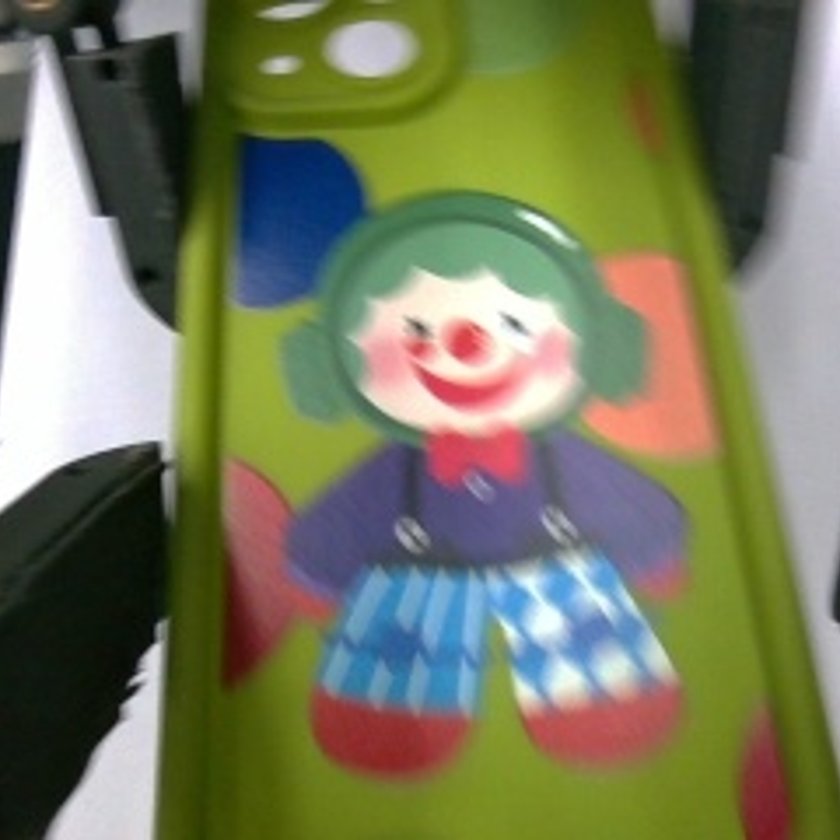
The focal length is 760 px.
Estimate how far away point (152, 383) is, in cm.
18.8
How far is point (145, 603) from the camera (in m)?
0.07
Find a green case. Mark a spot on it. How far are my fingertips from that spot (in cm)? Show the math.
Where the fingertips would meet: pixel (485, 478), depth ≈ 11.2 cm
Green case: pixel (491, 649), depth ≈ 7.6 cm
Ahead = object depth - fingertip depth = 7.6 - 11.2 = -3.6 cm
Right of the fingertips ≈ -0.2 cm
Down from the fingertips ≈ 1.4 cm
Total distance = sqrt(ahead^2 + right^2 + down^2) = sqrt((-3.6)^2 + (-0.2)^2 + 1.4^2) = 3.9 cm
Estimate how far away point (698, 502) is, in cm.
8.2
